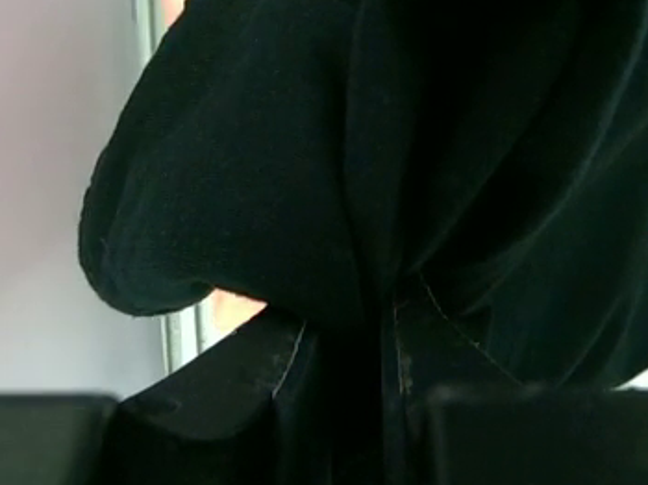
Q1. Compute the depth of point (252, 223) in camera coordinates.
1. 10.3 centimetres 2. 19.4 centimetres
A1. 1

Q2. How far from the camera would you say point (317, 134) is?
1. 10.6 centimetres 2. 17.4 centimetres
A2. 1

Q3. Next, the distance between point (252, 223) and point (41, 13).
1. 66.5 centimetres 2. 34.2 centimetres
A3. 2

